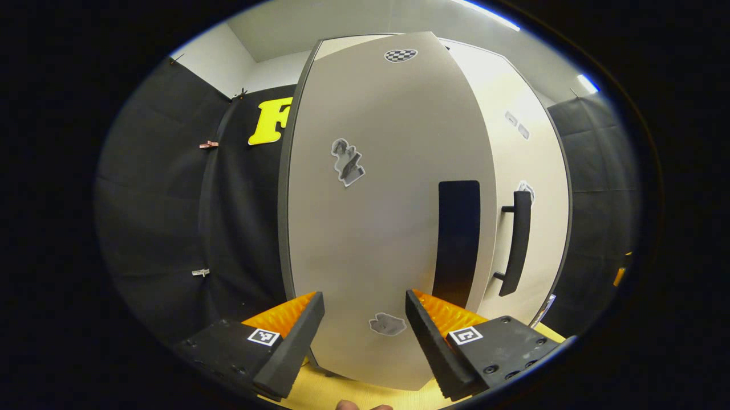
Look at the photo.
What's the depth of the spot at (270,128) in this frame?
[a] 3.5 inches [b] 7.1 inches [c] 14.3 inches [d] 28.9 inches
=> d
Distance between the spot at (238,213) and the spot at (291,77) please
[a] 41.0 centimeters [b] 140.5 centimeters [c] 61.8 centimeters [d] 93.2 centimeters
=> d
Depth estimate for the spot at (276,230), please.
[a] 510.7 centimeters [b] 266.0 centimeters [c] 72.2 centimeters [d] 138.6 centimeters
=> c
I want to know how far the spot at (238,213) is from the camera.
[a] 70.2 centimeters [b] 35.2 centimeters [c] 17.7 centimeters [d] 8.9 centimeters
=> a
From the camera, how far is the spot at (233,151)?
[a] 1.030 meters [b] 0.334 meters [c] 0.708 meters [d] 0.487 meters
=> c
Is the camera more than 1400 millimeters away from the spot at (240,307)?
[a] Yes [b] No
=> b
